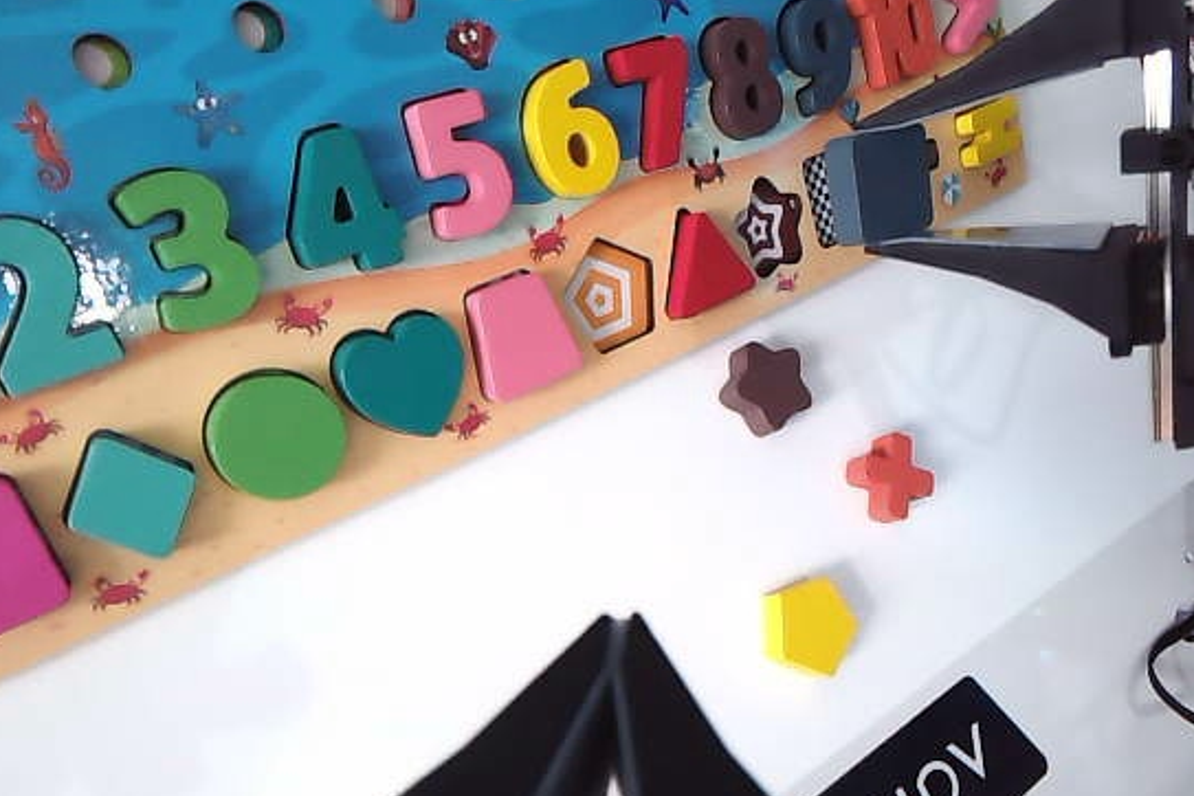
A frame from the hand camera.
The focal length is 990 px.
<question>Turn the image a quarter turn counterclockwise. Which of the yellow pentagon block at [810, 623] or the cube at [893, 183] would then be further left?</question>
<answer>the cube</answer>
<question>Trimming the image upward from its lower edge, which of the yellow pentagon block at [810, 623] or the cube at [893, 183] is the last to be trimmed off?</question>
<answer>the cube</answer>
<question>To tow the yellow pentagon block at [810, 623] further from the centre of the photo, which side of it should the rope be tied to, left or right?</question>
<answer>right</answer>
